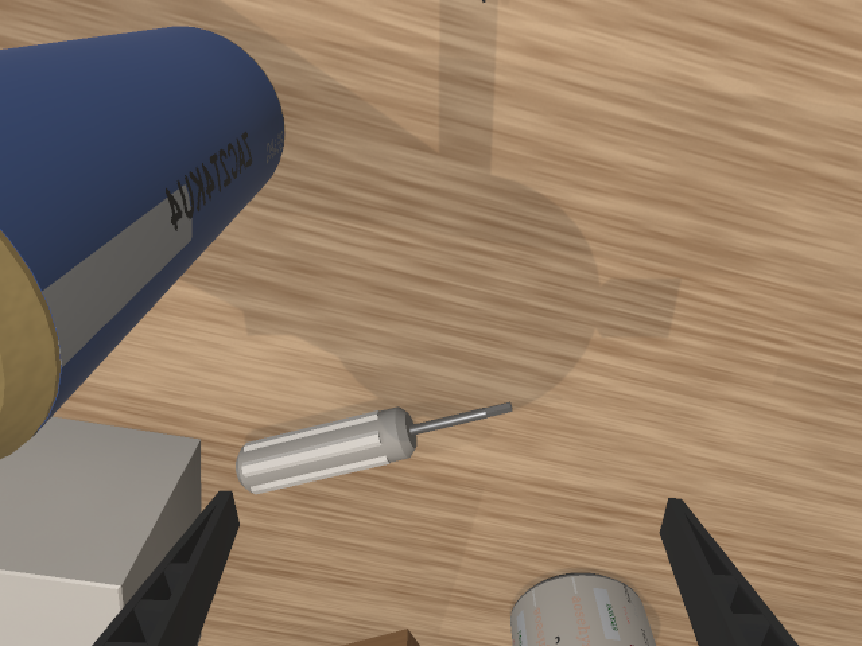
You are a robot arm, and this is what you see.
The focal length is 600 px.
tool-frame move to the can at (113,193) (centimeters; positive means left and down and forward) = [5, -7, -1]
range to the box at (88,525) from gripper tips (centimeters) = 15
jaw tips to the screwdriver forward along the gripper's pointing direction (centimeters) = 8
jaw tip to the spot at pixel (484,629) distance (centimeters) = 22
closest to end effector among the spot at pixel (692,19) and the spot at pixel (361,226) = spot at pixel (361,226)
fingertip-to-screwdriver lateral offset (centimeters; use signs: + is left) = 4
